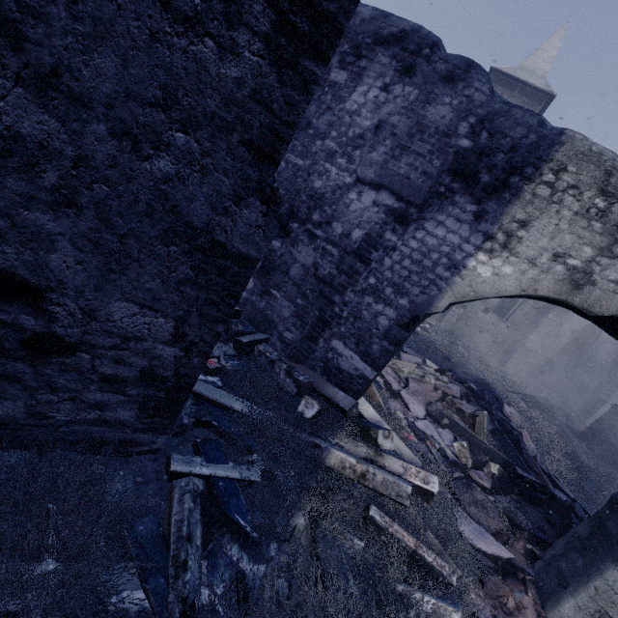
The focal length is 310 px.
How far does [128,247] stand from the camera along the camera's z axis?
164cm

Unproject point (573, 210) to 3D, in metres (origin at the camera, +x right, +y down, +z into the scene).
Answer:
(2.59, -0.96, 3.03)

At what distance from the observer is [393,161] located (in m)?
3.71

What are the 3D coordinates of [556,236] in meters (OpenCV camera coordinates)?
(2.48, -0.73, 3.10)

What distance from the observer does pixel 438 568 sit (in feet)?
8.71

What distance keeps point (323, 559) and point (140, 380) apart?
191 cm

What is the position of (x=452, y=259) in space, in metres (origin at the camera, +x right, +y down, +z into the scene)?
(1.62, -0.56, 3.50)

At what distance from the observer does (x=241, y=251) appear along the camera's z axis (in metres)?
1.89

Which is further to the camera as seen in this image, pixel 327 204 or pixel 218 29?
pixel 327 204

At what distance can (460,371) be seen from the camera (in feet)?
34.1

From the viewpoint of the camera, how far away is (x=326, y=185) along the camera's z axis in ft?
13.3

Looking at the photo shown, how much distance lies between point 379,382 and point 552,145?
4.63 metres

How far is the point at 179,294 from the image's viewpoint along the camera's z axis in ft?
6.17

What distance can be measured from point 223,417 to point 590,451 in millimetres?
15312

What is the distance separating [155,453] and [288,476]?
1114 mm

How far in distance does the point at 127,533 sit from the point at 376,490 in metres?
2.17

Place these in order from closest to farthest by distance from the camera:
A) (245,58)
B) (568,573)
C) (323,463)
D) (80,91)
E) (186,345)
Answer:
(80,91)
(245,58)
(186,345)
(323,463)
(568,573)

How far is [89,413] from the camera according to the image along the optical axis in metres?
2.09

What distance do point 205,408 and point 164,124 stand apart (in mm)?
2511

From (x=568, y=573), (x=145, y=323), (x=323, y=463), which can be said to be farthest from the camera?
(x=568, y=573)

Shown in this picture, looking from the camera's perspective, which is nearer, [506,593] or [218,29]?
[218,29]

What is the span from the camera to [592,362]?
58.6ft
